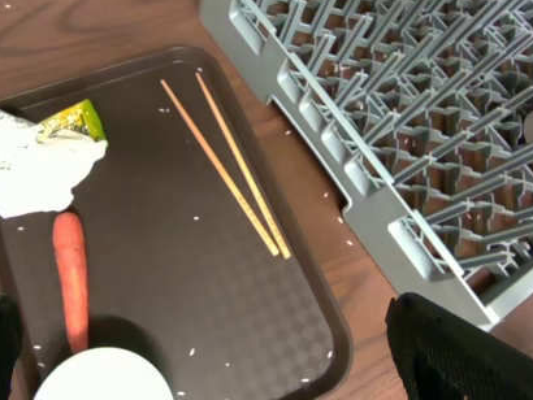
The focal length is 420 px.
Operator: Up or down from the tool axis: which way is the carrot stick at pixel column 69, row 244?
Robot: Down.
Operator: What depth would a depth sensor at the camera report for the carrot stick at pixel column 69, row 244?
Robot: 40.5 cm.
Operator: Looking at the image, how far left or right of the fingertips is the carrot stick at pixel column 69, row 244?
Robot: 13.2 cm left.
